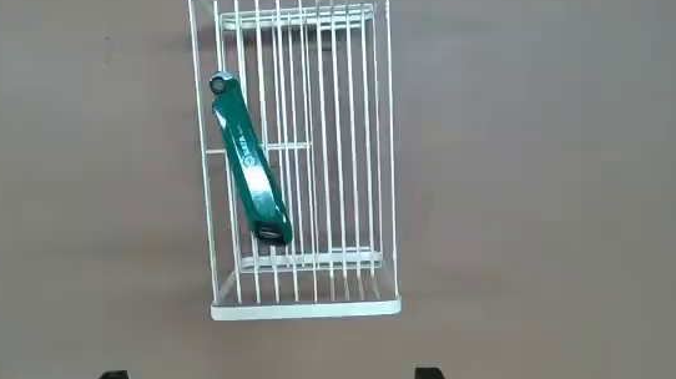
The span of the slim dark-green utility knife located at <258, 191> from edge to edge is 3 cm.
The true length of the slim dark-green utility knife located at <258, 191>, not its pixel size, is 17 cm.
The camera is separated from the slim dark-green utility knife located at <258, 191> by 43 cm.
